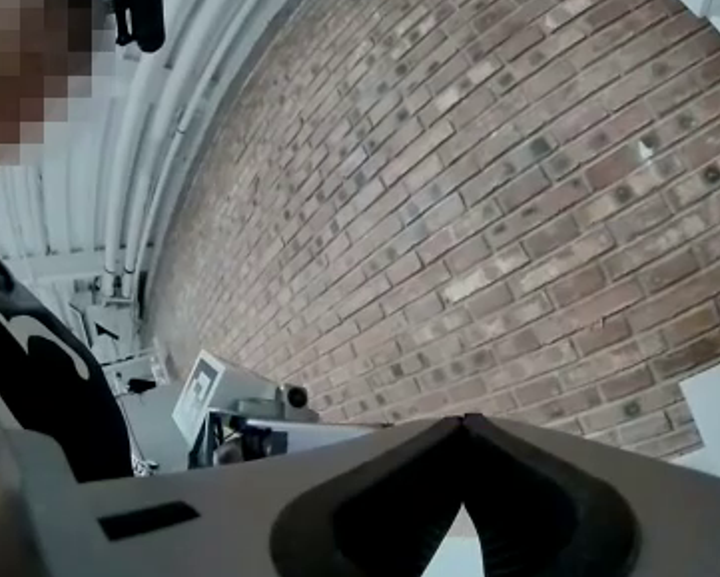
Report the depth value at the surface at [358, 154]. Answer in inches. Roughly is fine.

Roughly 34 inches.

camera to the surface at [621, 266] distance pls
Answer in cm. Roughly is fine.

Roughly 43 centimetres.

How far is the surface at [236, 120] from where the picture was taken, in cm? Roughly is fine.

Roughly 140 centimetres.

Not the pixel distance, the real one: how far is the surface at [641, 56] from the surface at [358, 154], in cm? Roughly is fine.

Roughly 76 centimetres.

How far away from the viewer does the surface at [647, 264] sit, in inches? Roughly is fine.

Roughly 15 inches.

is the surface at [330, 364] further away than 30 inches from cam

Yep.

